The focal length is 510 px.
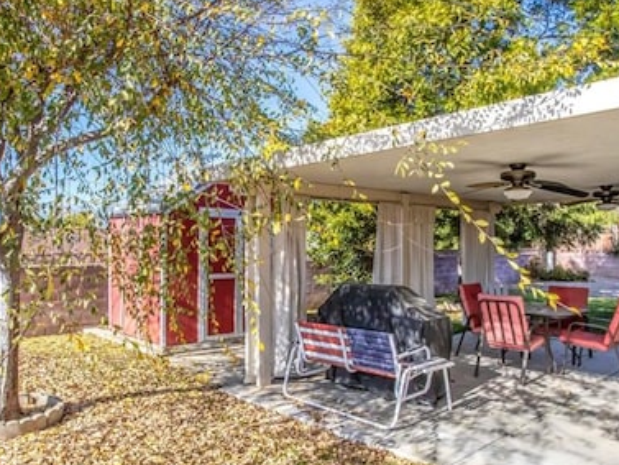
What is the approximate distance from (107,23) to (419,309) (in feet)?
12.2

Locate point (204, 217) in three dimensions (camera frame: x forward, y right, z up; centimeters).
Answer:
(282, -58, 8)

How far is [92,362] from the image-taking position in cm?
202

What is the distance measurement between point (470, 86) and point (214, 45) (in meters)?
4.39

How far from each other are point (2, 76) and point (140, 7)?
87cm

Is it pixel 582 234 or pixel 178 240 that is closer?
pixel 178 240

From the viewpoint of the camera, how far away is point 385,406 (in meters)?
4.93

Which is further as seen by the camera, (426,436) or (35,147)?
(426,436)

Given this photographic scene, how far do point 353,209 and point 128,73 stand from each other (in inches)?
306

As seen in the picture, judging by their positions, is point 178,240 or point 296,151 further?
point 296,151

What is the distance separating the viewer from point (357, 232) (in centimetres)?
1098

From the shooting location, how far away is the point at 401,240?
23.8 feet

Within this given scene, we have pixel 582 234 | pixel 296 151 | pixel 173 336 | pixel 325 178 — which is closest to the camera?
pixel 296 151

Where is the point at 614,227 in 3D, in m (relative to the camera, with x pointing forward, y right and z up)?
(19.29, 11.19, 0.15)

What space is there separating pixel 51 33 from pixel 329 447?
134 inches

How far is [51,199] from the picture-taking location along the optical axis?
119 inches

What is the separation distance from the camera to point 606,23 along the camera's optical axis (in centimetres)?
913

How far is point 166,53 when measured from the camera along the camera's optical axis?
3.09 meters

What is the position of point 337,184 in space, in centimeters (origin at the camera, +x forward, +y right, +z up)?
(602, 32, 54)

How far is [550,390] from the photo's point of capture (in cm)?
550

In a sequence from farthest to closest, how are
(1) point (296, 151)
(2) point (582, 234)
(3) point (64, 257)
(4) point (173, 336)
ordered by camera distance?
(2) point (582, 234) > (4) point (173, 336) > (1) point (296, 151) > (3) point (64, 257)

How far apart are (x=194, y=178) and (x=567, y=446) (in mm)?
3468

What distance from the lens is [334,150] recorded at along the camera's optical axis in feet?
14.4
